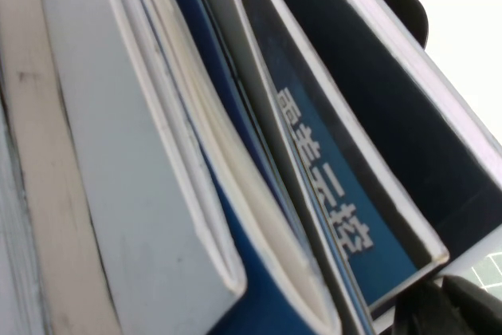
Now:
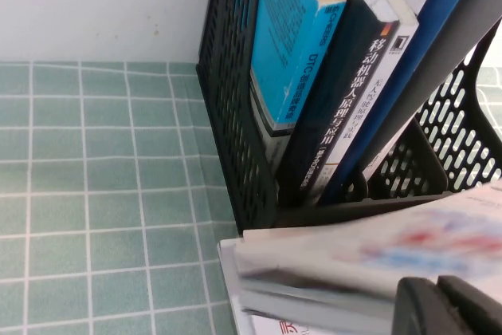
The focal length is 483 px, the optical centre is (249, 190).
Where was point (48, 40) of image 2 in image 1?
out of view
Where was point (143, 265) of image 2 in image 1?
out of view
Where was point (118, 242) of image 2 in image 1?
out of view
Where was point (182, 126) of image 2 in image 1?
out of view
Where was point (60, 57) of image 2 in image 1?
out of view
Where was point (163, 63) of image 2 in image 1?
out of view
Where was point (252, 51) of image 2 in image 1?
out of view
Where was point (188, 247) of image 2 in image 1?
out of view
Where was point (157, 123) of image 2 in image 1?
out of view
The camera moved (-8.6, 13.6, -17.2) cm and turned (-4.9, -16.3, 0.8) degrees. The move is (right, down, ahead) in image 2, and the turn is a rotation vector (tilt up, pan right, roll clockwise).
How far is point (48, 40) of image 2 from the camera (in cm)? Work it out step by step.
Same point in image 1: out of view, so can't triangulate
Estimated depth ≈ 54.0 cm
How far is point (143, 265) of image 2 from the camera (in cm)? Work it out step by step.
Same point in image 1: out of view, so can't triangulate
Estimated depth ≈ 44.4 cm
